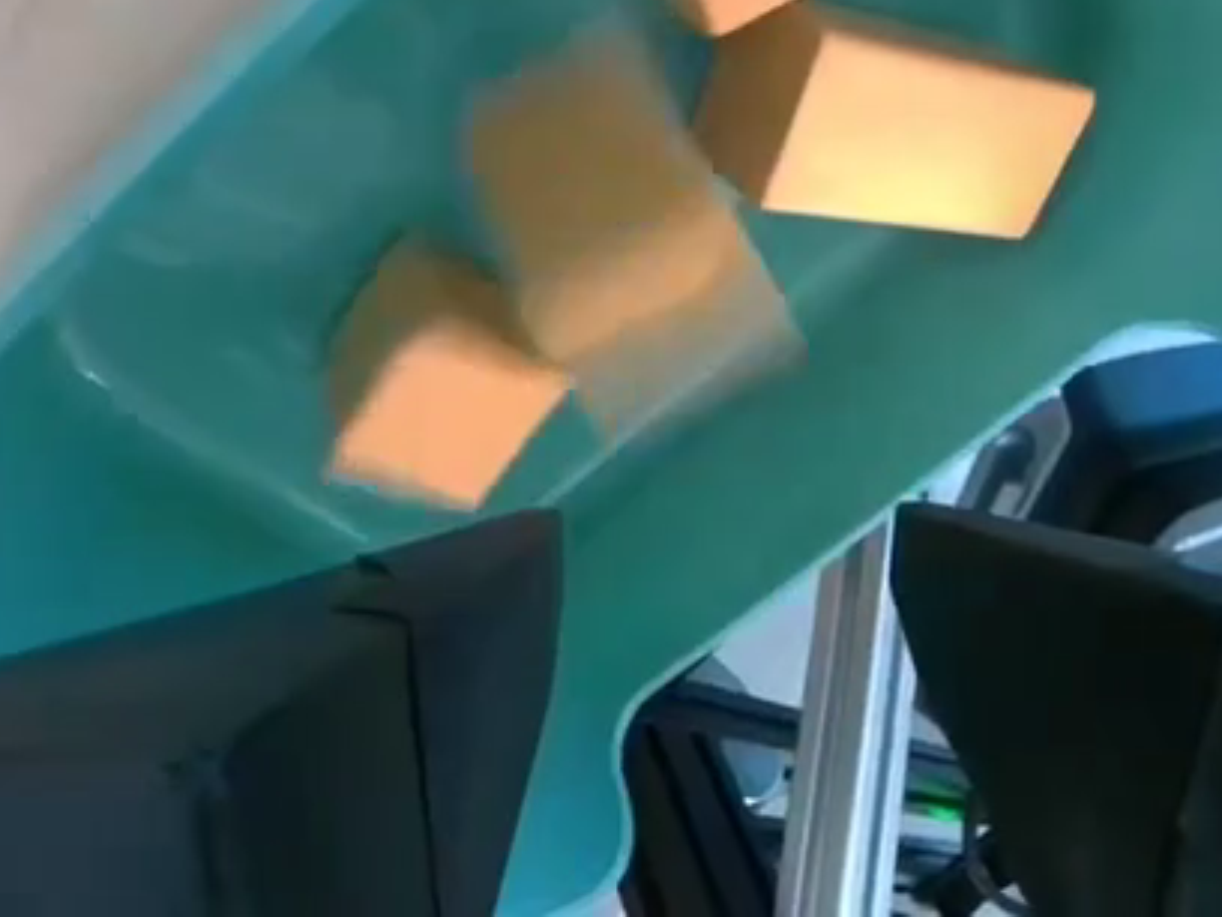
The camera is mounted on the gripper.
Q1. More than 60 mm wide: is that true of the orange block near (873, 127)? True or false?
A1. False

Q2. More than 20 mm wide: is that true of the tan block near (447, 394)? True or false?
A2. True

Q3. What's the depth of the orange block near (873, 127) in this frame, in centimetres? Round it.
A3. Close to 16 cm.

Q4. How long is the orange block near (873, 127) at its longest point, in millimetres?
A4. around 66 mm

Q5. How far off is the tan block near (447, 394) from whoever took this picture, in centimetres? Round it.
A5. The tan block near (447, 394) sits about 16 cm away.

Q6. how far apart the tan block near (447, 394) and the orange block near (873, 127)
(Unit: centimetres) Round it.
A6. About 8 cm.

